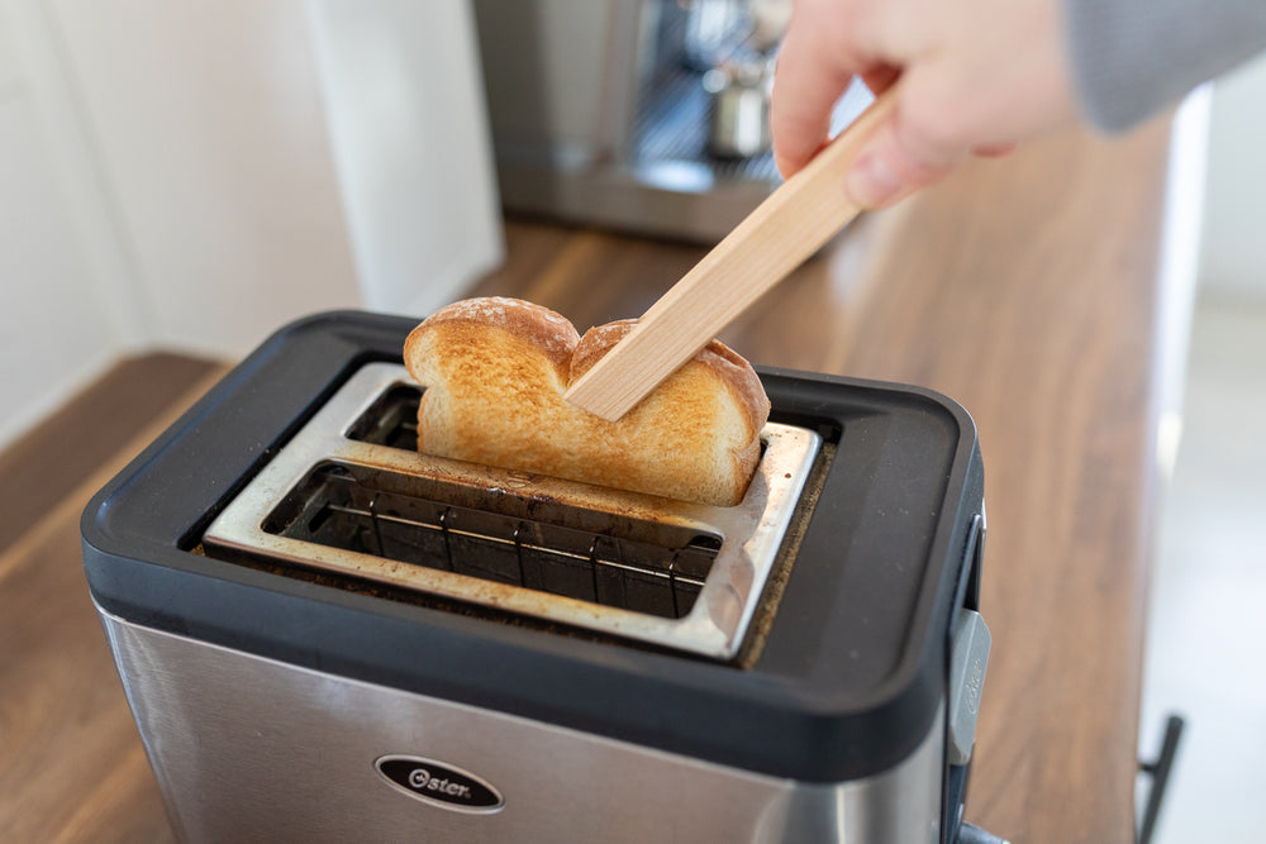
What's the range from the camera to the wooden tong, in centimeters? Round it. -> 47
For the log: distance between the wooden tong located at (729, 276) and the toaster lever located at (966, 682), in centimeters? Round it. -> 14
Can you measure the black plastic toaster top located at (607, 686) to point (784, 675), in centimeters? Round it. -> 5
